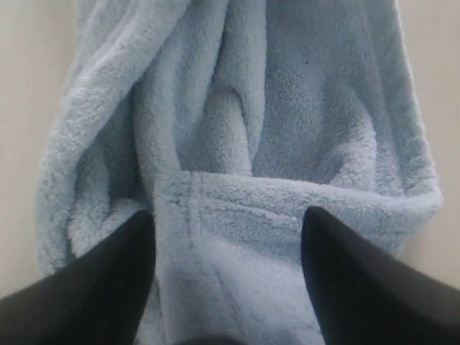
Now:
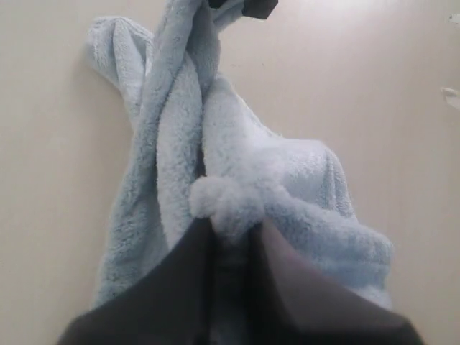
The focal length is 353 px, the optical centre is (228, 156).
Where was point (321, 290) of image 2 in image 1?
on the gripper
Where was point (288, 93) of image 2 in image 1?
out of view
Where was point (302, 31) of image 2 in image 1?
out of view
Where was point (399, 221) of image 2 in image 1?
out of view
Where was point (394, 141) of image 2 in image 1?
out of view
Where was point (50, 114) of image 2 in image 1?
out of view
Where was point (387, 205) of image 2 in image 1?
out of view
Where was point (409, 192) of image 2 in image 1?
out of view
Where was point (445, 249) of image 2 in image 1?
out of view
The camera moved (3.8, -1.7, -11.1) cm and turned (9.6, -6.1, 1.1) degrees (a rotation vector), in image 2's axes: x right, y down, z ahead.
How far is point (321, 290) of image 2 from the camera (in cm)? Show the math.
Same point in image 1: it moves with the camera, so can't triangulate
Depth by eye ≈ 6.8 cm
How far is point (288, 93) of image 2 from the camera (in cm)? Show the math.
Same point in image 1: out of view, so can't triangulate
Depth by eye ≈ 39.4 cm
